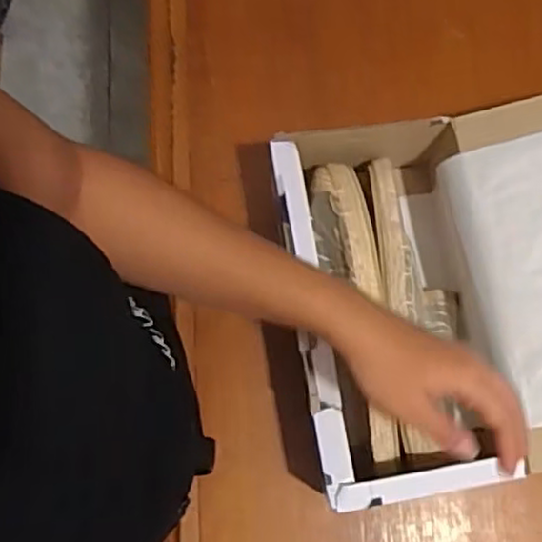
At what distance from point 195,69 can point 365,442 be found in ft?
1.246

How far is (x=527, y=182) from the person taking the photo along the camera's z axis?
501 mm

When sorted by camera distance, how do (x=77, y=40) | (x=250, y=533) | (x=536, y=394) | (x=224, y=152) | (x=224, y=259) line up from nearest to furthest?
(x=224, y=259)
(x=536, y=394)
(x=250, y=533)
(x=224, y=152)
(x=77, y=40)

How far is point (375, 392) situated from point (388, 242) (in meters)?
0.171

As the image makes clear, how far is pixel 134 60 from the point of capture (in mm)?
1533

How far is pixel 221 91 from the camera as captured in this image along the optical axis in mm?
659

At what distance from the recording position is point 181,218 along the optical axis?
0.420 metres

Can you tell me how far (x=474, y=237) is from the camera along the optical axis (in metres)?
0.511

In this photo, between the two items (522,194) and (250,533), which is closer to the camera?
(522,194)

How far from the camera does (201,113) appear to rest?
64.7cm

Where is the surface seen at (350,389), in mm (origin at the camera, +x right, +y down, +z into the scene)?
(60, 90, 505)

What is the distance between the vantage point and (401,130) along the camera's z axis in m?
0.539

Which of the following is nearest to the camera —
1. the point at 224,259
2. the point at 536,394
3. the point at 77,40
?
the point at 224,259

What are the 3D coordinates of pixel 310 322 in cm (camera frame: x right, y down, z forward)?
(2.4, 3.1, 40.1)

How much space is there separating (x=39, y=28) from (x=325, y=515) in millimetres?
1381

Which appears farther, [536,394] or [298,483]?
[298,483]

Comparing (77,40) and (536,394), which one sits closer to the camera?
(536,394)

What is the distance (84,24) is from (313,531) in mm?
1344

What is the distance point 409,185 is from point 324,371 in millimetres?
222

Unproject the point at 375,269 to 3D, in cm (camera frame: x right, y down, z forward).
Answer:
(8.1, -0.1, 51.4)

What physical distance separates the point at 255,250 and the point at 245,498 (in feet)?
0.838

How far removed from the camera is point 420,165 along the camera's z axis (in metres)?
0.626

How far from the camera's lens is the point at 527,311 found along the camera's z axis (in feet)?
1.593
